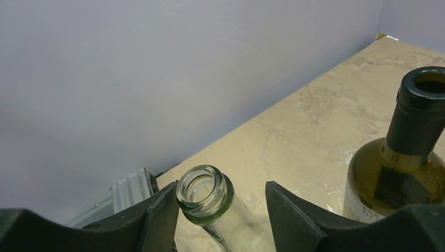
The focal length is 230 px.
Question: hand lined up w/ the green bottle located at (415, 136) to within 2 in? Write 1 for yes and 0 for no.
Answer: 0

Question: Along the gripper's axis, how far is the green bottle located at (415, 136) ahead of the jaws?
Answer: 1.9 cm or so.

